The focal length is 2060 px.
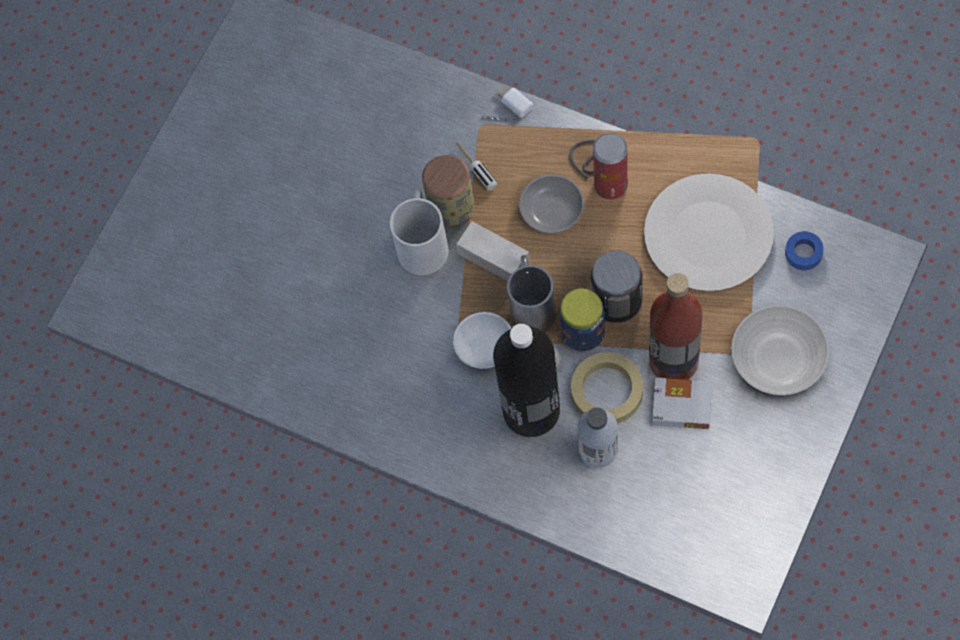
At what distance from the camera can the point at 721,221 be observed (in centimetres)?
323.7

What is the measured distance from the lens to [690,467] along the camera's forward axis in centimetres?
309.3

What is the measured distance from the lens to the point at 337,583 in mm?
3953

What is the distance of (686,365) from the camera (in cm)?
308.2

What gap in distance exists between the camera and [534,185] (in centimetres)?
326.9

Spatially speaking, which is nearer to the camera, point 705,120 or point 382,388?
point 382,388

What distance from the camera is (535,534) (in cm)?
307.0

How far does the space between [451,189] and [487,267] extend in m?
0.141

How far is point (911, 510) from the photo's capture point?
392.9cm

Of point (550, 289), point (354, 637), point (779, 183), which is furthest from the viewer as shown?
point (779, 183)

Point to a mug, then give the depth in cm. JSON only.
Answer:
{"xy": [419, 235], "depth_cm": 326.4}

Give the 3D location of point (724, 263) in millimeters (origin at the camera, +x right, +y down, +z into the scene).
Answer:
(380, -88, 3209)

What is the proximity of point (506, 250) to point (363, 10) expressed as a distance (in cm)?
137.9

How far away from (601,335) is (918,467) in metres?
1.075

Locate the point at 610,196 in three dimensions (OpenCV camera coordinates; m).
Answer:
(0.206, -0.195, 3.253)

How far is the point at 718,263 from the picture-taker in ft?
10.531

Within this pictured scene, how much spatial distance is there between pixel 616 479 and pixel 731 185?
1.685ft

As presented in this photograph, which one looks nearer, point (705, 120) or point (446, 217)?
point (446, 217)

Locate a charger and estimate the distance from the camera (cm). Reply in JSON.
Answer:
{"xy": [516, 102], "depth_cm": 332.6}
